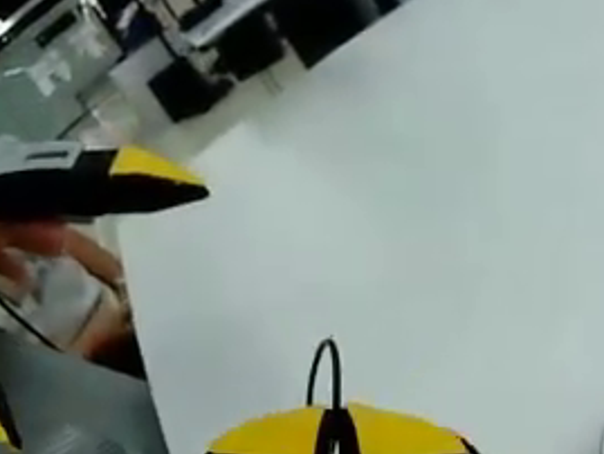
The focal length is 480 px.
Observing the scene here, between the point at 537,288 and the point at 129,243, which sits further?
the point at 129,243

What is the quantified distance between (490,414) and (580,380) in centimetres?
3.5

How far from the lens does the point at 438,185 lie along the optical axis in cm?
27.0

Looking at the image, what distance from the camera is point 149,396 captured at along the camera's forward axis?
28.5 centimetres

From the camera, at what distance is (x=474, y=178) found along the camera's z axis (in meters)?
0.256

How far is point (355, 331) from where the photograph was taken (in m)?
0.225

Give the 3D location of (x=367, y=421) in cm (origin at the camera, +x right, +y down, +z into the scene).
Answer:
(1.3, 4.2, 9.5)

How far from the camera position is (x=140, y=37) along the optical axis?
3459mm

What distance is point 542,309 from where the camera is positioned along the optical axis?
17.6 cm

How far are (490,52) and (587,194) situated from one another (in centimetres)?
20.1

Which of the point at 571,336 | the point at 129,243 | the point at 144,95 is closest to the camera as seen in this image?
the point at 571,336

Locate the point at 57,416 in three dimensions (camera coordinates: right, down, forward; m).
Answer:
(-0.141, 0.112, 0.233)

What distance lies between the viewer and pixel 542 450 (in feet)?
0.444

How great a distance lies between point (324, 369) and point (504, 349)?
3.29 inches

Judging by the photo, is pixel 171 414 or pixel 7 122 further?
pixel 7 122

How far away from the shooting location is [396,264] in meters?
0.242

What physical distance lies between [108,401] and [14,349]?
0.065 metres

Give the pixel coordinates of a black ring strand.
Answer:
[324, 376]
